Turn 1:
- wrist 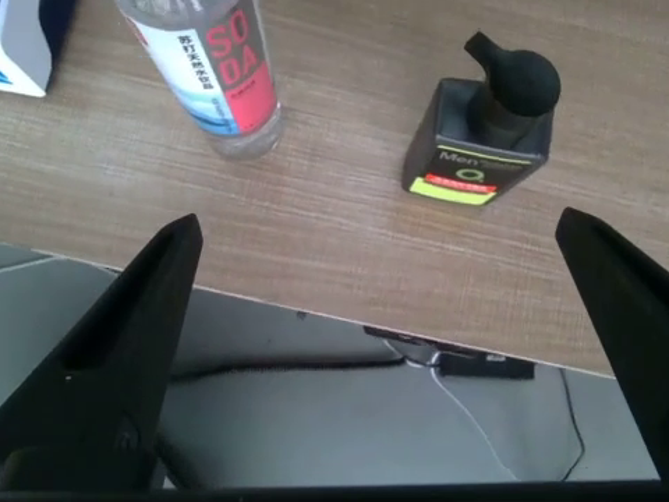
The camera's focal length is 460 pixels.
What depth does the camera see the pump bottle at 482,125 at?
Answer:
21.7 centimetres
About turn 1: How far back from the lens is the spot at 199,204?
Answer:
32.0 centimetres
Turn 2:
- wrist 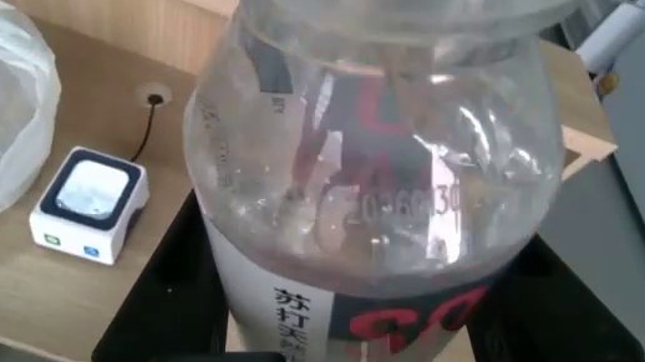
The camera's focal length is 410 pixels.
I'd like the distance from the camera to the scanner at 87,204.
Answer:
44.2 centimetres
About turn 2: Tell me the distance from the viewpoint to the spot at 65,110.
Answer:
57.1 centimetres
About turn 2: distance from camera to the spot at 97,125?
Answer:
57.3 centimetres
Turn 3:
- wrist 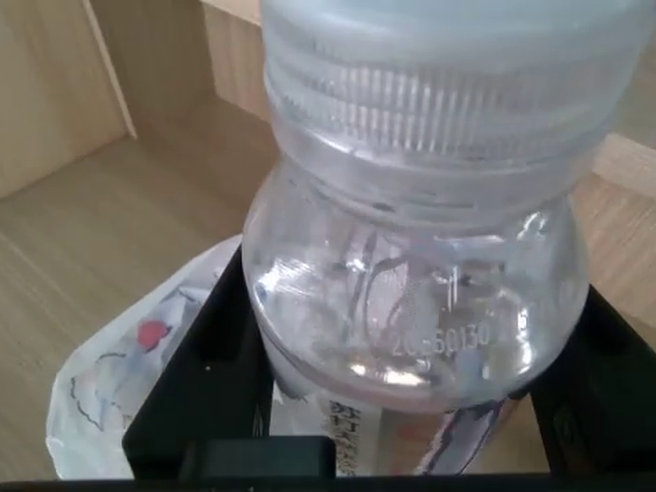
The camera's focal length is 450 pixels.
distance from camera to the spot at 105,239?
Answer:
49.1 centimetres
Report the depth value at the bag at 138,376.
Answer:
35.1 centimetres
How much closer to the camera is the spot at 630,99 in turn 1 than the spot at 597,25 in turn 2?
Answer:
202.4 centimetres
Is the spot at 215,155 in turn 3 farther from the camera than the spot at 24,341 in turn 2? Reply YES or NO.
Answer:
YES
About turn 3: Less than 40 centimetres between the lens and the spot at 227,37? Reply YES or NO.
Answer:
NO
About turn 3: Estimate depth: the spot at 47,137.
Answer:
52.6 centimetres
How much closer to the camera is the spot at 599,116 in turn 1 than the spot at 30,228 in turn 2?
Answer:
13.0 centimetres
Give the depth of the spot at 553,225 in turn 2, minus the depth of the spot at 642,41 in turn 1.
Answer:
138.4 centimetres
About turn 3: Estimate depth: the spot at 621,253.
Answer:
39.6 centimetres
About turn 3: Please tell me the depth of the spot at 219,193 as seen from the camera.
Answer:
53.2 centimetres
